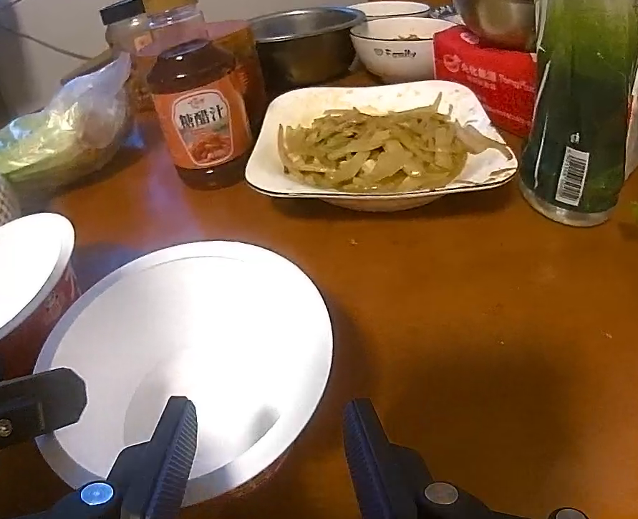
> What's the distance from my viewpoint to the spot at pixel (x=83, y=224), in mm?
305 mm
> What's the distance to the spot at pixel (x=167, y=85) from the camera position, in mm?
258 mm
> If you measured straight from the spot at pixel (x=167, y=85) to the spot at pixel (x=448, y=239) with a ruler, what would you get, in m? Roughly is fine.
0.20 m
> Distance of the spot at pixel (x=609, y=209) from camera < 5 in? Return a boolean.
false
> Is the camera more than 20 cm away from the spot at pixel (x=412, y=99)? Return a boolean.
true
